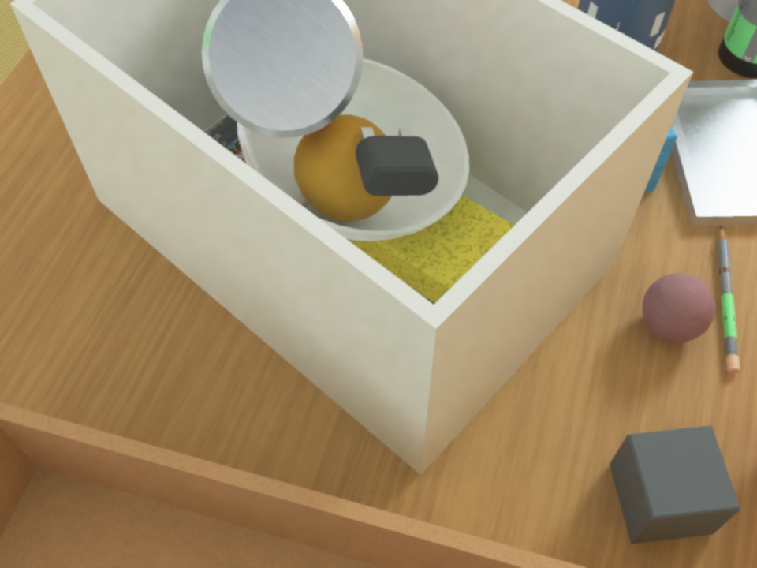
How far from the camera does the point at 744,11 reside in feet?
2.067

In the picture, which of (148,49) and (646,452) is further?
(148,49)

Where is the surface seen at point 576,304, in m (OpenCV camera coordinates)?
(0.129, 0.014, 0.553)

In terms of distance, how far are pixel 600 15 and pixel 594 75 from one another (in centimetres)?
16.3

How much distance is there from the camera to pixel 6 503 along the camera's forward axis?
46.7 cm

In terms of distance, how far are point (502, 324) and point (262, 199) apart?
0.137 meters

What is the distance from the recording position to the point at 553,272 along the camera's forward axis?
451 millimetres

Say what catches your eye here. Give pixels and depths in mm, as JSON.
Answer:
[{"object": "can", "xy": [282, 63], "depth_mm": 447}, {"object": "pen", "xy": [728, 304], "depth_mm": 544}]

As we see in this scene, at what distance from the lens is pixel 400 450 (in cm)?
48.8

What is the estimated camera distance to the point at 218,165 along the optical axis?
39.9cm

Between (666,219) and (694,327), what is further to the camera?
(666,219)

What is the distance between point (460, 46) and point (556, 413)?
232mm

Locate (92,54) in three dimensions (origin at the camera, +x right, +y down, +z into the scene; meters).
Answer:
(-0.147, -0.117, 0.436)

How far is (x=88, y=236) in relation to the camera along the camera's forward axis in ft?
1.917

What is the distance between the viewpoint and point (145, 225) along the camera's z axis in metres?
0.557

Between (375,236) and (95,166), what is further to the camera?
(95,166)

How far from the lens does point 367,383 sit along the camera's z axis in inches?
17.80

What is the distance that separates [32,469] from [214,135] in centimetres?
22.9
